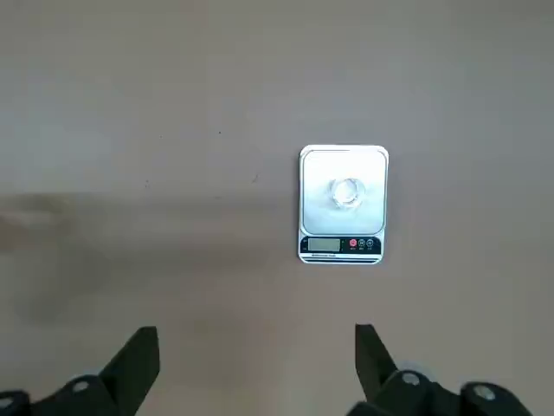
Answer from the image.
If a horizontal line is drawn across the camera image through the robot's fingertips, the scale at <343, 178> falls above it.
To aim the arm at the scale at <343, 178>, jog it 11.3 cm to the right and 6.0 cm up.
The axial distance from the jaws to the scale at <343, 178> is 40.2 cm.
